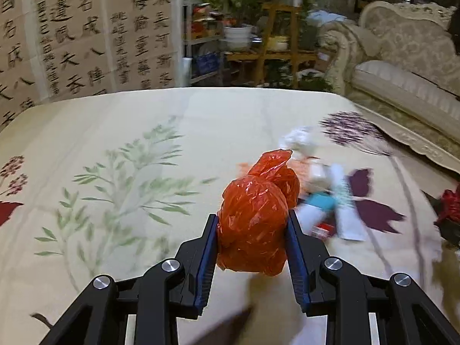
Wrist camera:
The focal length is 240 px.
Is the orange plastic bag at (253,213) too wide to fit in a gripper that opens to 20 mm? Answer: yes
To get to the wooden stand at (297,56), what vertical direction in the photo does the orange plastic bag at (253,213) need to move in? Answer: up
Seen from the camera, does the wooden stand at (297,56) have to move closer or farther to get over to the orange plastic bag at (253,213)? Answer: closer
